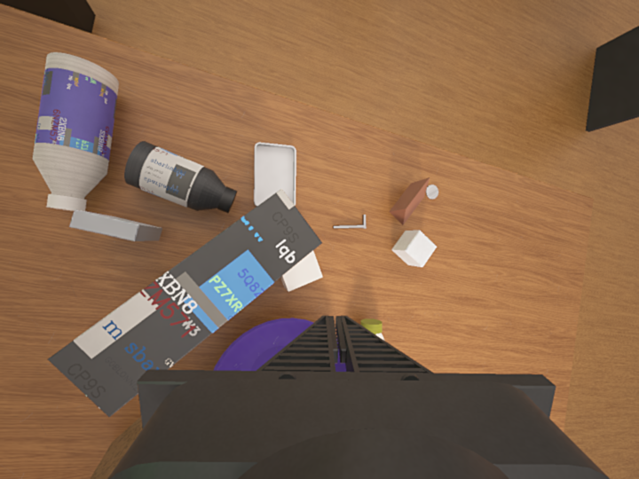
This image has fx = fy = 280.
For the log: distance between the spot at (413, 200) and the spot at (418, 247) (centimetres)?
6.8

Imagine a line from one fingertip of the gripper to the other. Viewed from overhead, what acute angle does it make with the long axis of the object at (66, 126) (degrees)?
85

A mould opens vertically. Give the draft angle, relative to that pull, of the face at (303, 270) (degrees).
90

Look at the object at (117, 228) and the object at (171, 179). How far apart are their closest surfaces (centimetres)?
3.4

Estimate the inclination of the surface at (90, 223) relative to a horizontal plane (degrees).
0

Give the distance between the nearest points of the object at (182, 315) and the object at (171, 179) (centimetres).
1.9

